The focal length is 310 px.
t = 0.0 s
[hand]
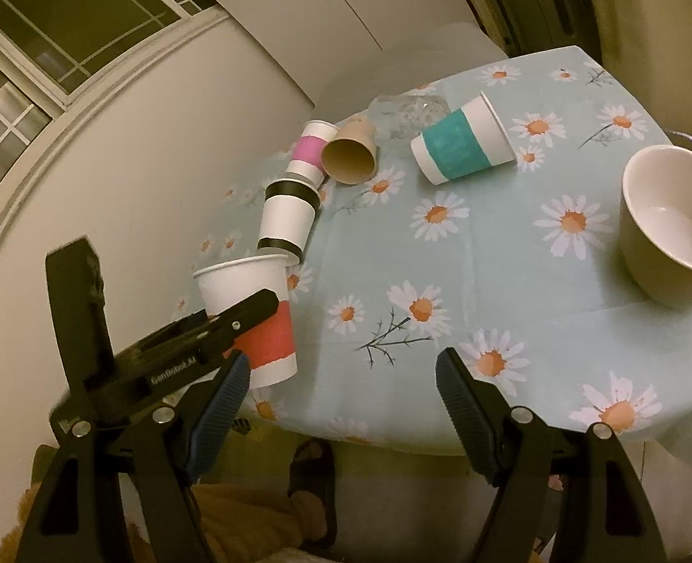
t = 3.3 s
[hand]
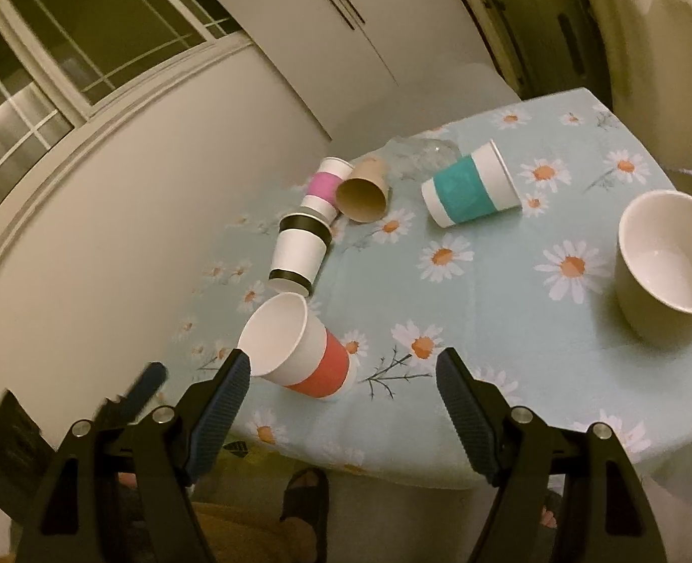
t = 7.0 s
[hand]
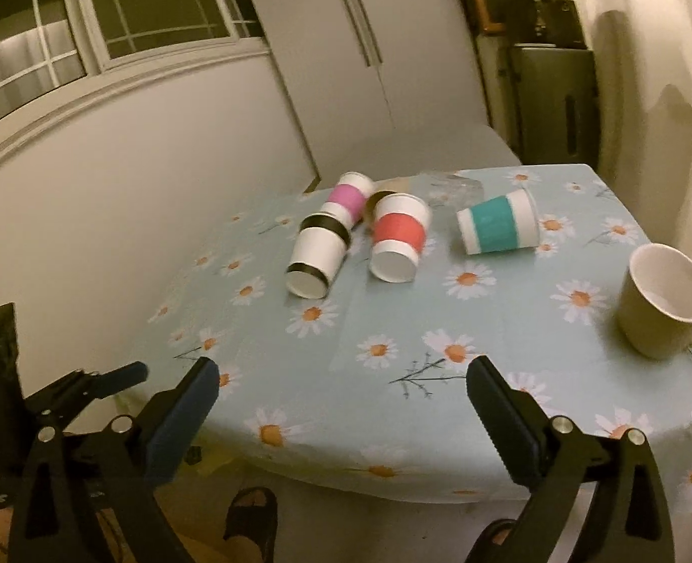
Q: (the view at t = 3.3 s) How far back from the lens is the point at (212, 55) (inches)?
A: 39.9
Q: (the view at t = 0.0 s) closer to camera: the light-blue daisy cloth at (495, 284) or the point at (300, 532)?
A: light-blue daisy cloth at (495, 284)
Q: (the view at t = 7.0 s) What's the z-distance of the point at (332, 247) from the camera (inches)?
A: 14.8
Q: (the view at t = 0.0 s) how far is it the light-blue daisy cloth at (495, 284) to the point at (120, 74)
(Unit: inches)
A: 47.1
